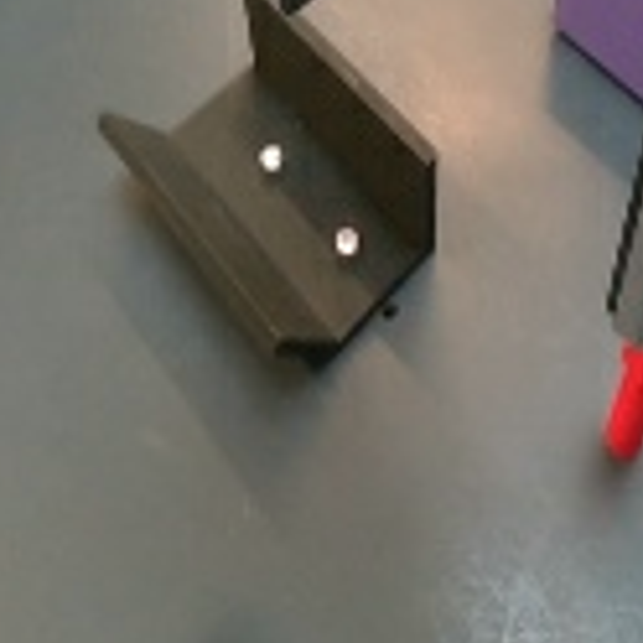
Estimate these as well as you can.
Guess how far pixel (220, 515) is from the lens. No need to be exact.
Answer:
32 centimeters
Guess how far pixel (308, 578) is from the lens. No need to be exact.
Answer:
30 centimeters
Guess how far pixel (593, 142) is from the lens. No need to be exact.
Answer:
37 centimeters
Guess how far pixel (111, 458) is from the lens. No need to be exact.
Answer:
33 centimeters
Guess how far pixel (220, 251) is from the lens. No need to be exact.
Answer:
32 centimeters
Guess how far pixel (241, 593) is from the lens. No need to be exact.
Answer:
30 centimeters
